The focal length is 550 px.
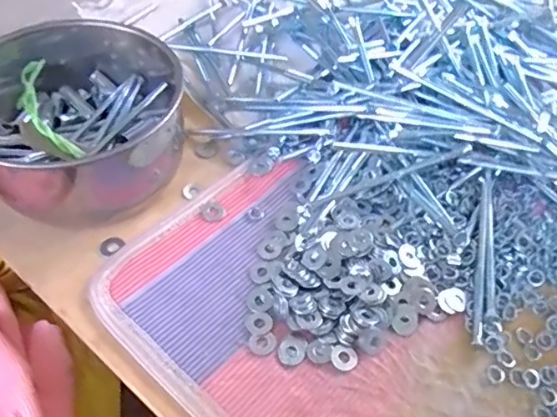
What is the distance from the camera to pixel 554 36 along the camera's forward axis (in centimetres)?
60.7

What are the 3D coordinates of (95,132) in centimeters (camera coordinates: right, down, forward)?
(-15.0, -6.3, 46.5)

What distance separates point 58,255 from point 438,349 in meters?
0.291

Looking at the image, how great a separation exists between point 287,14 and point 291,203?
0.904 feet

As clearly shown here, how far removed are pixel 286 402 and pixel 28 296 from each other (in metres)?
0.278

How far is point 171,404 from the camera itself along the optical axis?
1.161 ft

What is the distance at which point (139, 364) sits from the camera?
1.205 ft

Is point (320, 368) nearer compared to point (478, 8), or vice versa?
point (320, 368)

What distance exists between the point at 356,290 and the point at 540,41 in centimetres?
40.8

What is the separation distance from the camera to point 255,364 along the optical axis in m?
0.367

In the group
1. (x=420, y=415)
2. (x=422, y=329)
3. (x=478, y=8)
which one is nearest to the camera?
(x=420, y=415)

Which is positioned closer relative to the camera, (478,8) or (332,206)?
(332,206)

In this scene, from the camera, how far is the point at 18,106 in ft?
1.528

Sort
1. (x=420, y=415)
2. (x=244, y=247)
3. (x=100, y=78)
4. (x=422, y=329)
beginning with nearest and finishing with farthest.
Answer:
(x=420, y=415)
(x=422, y=329)
(x=244, y=247)
(x=100, y=78)

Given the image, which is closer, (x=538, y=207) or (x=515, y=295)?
(x=515, y=295)

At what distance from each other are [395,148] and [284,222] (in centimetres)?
11.7

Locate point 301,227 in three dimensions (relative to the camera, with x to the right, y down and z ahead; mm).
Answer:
(19, 15, 440)

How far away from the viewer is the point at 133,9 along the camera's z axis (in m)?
0.648

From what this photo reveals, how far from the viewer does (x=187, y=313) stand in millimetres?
392

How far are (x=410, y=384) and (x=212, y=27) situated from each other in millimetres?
463

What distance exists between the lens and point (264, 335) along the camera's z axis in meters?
0.380

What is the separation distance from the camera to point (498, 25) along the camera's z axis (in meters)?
0.605

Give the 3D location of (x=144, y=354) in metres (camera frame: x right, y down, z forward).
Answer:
(-0.089, 0.098, 0.372)
